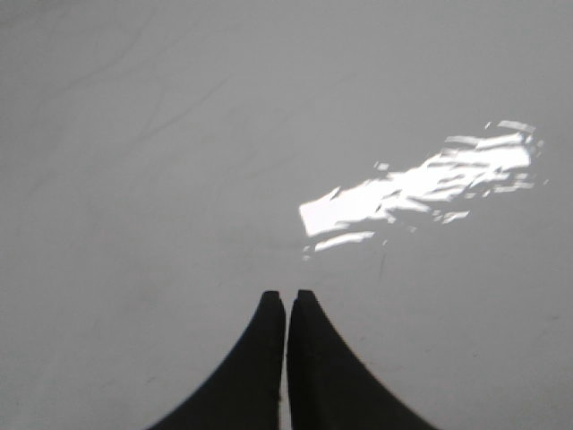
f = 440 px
- the surface at x=521, y=23 z-depth: 0.28 m
- depth to the surface at x=50, y=214: 0.27 m
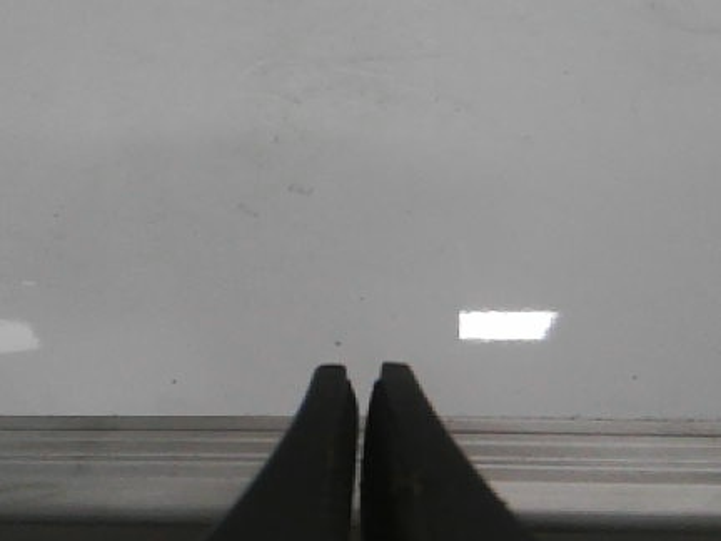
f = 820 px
- the surface at x=636, y=329 z-depth: 0.17 m
- depth to the surface at x=299, y=267: 0.18 m
